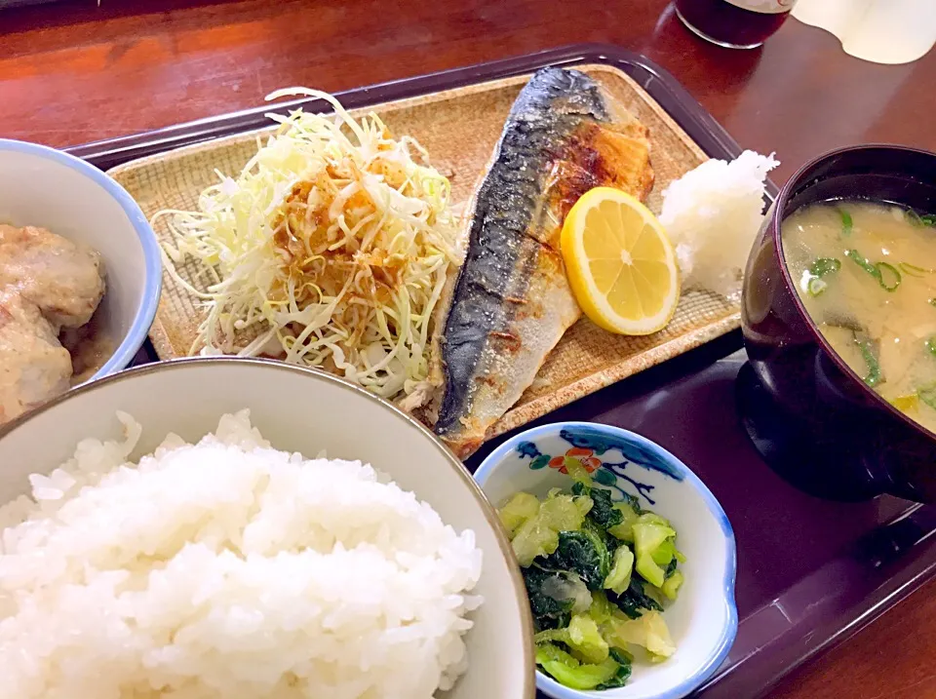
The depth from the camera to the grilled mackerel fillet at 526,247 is 383 millimeters.
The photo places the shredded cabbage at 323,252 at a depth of 371 millimeters.
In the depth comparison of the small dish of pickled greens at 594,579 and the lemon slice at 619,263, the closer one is the small dish of pickled greens.
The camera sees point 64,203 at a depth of 310 millimeters.
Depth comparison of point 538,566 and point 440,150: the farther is point 440,150.
